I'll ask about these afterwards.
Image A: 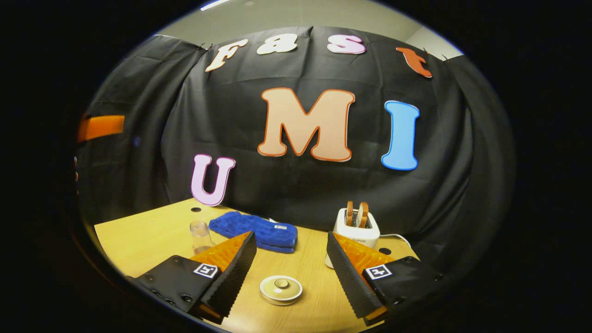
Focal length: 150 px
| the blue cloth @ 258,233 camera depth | 477 mm |
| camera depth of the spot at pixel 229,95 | 616 mm |
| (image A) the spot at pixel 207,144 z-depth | 689 mm |
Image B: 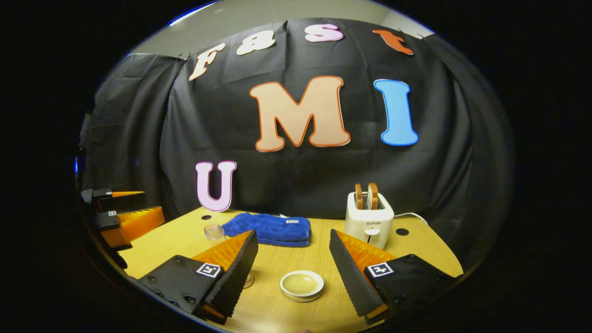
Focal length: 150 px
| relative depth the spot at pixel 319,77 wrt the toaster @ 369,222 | 180 mm |
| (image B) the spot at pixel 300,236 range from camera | 439 mm |
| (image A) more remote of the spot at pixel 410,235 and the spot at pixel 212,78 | The spot at pixel 212,78 |
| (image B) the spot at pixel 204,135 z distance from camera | 655 mm |
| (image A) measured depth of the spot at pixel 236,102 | 612 mm |
